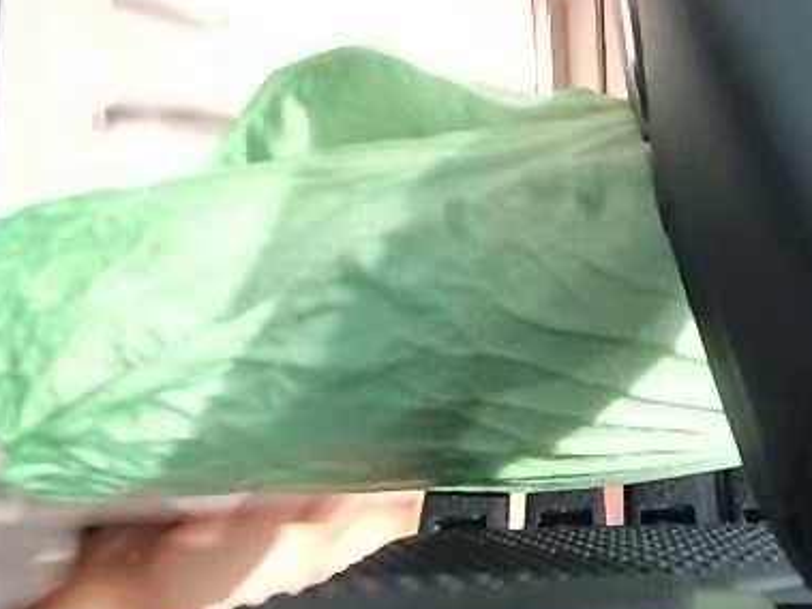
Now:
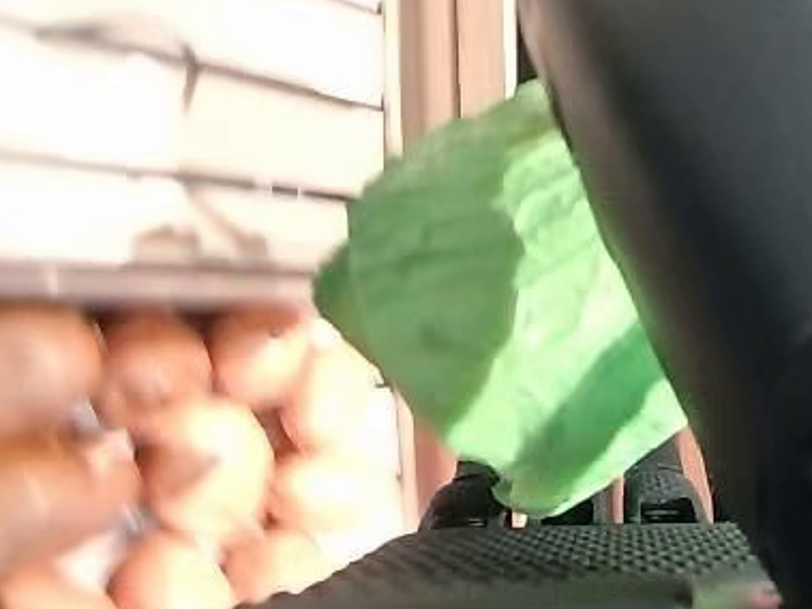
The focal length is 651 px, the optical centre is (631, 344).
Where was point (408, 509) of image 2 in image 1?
hidden
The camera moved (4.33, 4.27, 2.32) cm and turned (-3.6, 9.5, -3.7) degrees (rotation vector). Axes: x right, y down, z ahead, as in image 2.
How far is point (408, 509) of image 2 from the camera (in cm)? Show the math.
Match in image 1: hidden, so can't triangulate
Depth by eye ≈ 48.4 cm
